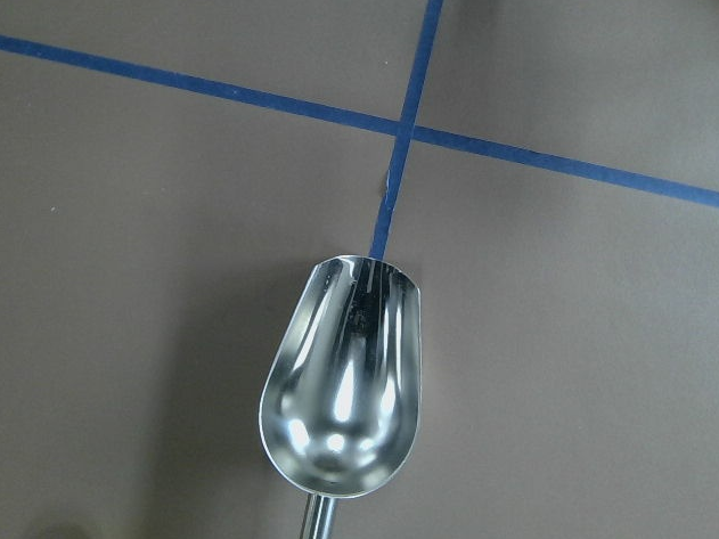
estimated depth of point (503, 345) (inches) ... 14
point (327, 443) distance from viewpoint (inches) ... 13
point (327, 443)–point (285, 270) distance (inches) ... 5
